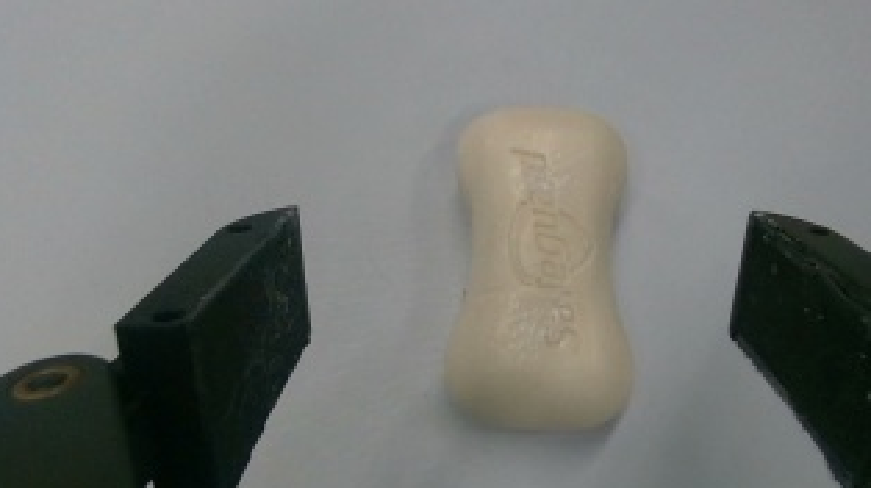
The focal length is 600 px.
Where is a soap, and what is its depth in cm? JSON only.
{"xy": [539, 270], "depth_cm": 15.9}
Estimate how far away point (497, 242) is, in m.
0.163
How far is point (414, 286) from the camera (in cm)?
18.9
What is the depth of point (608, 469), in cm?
17.5
